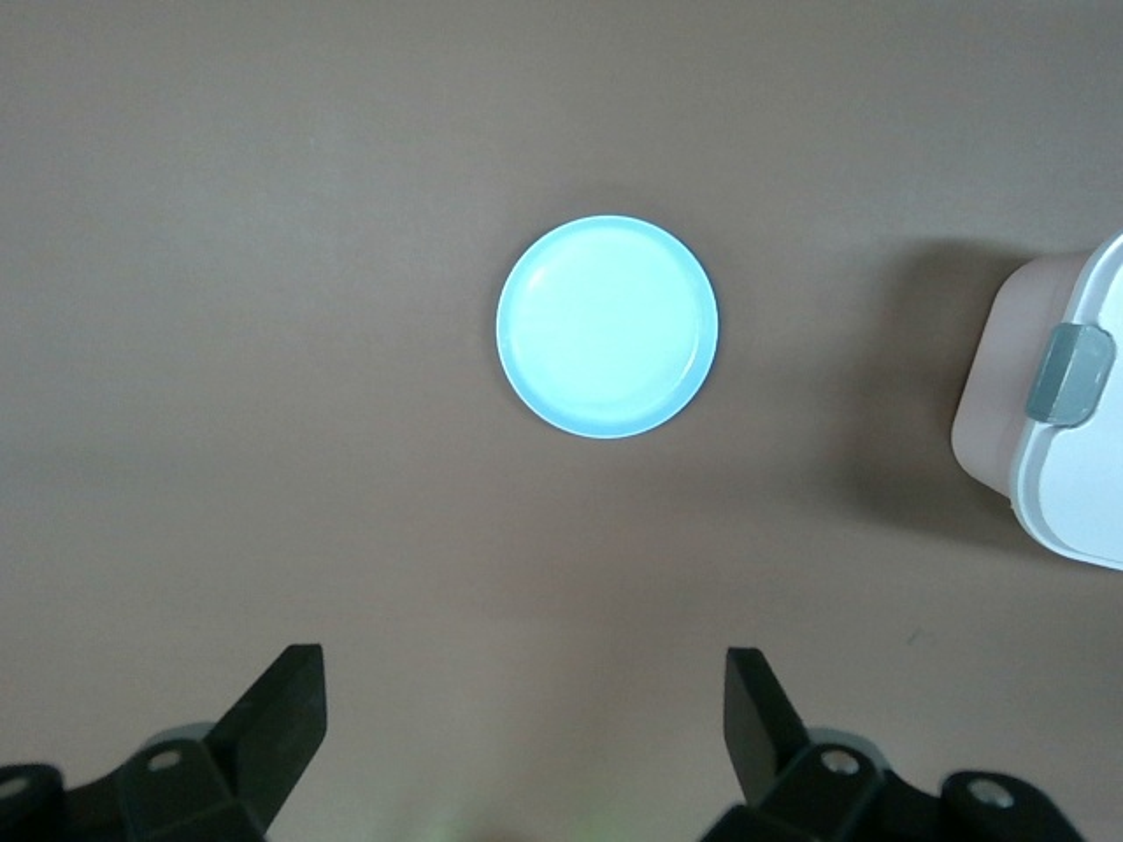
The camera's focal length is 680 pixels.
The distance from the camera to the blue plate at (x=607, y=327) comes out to 582 mm.
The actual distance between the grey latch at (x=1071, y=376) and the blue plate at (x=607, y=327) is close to 329 mm.
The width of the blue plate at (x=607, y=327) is 188 mm.
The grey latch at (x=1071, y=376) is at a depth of 433 mm.
